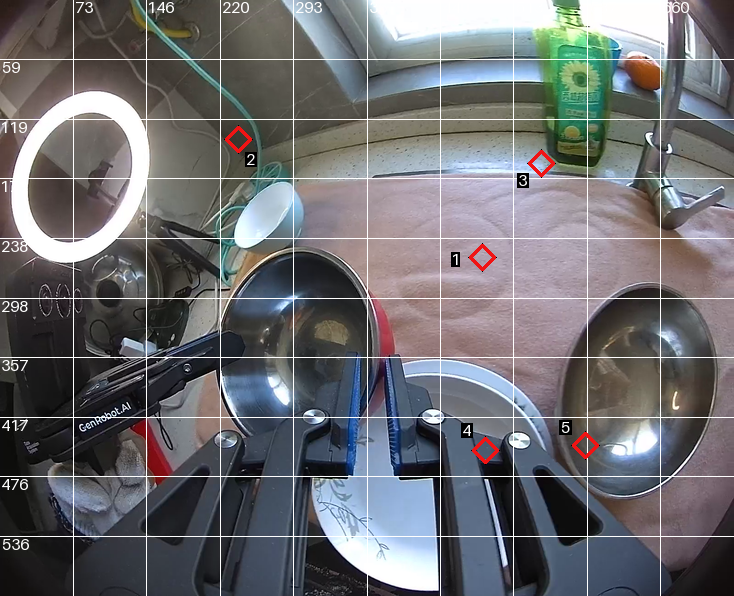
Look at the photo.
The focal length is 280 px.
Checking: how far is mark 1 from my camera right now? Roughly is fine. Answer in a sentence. That's 10 in.
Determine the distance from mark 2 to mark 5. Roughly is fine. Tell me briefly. Looks like 31 in.
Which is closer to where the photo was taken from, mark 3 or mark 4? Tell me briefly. Mark 4, by the look of it.
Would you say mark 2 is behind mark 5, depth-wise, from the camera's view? yes
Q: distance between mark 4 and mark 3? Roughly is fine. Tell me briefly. Just about 15 in.
